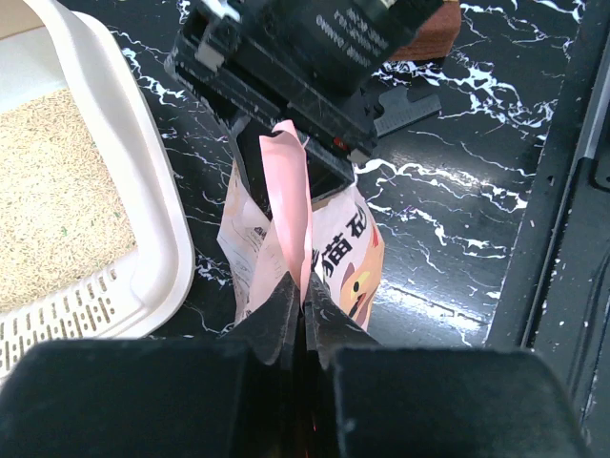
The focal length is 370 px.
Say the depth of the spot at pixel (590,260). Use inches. Approximately 15.2 in.
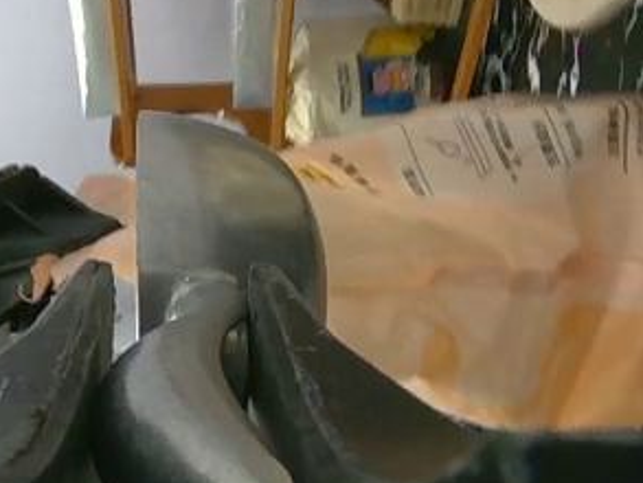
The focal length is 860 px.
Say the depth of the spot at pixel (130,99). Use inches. Approximately 29.9 in.
